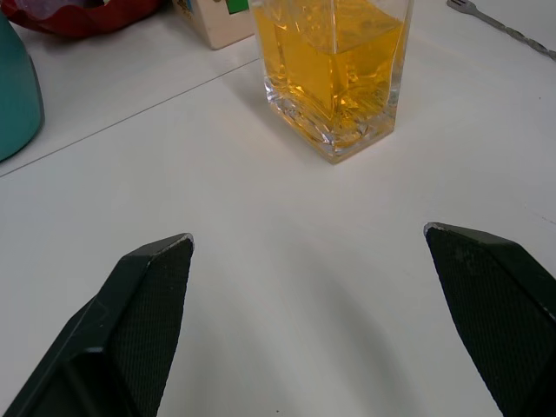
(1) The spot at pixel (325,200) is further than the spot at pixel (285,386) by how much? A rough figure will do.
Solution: 61 millimetres
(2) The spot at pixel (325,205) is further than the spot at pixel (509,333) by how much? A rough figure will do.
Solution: 135 millimetres
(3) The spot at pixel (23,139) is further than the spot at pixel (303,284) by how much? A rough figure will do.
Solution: 104 millimetres
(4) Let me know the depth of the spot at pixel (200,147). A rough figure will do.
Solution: 251 millimetres
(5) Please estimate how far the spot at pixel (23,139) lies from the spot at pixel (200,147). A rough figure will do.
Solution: 153 millimetres
